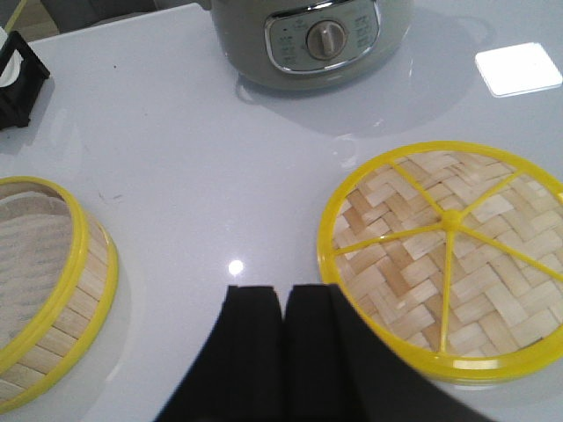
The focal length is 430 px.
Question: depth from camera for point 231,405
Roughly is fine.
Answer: Roughly 3 inches from the viewpoint.

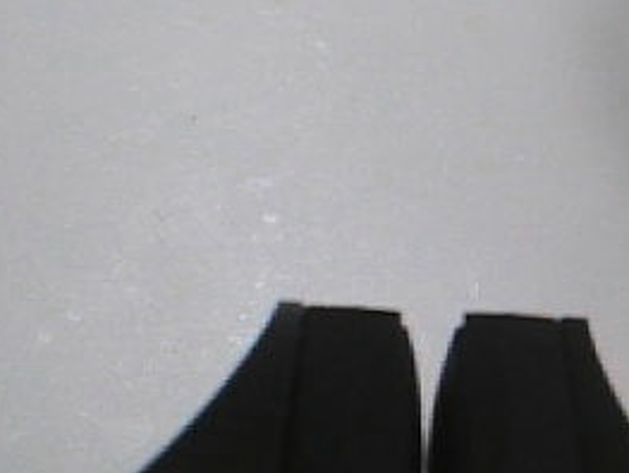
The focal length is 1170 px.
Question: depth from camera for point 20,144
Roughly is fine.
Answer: Roughly 16 inches from the viewpoint.

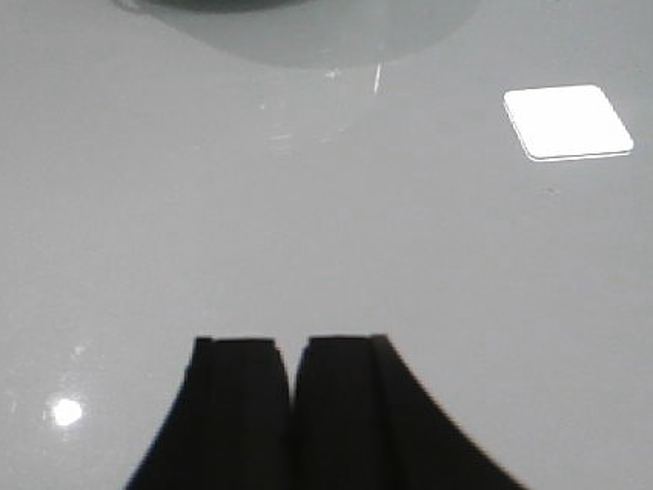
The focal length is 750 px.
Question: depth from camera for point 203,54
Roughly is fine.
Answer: Roughly 21 inches from the viewpoint.

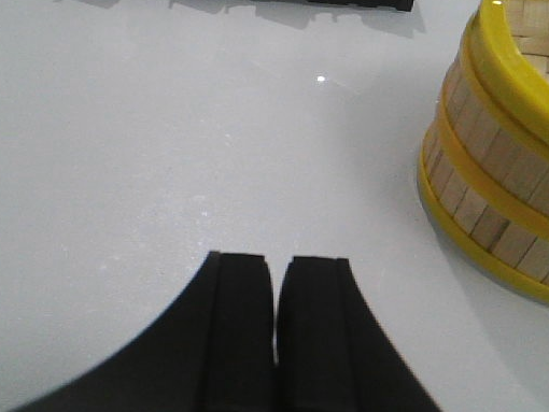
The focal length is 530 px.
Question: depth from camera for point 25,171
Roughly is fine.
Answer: Roughly 16 inches from the viewpoint.

